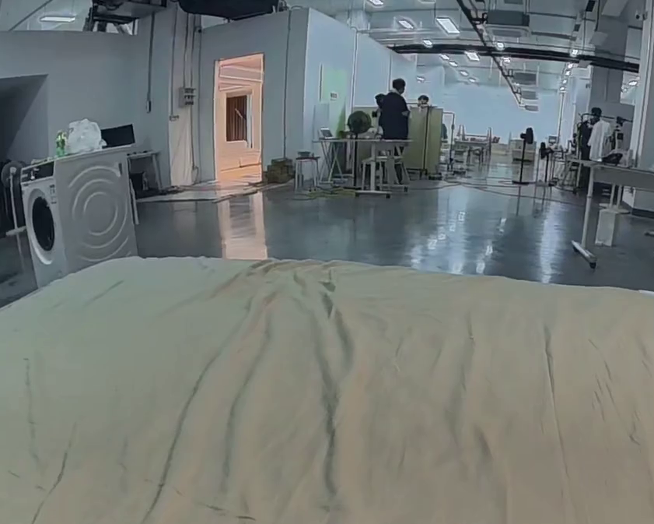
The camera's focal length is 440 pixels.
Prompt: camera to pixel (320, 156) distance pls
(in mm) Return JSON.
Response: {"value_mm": 7140}

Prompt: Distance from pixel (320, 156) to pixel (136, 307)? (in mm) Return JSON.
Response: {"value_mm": 6462}

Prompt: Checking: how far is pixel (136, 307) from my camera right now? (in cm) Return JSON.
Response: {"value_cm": 92.6}

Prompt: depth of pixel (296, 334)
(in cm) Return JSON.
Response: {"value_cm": 72.2}

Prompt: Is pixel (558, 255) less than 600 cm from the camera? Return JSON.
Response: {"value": true}

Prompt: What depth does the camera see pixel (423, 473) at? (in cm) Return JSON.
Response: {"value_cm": 38.8}

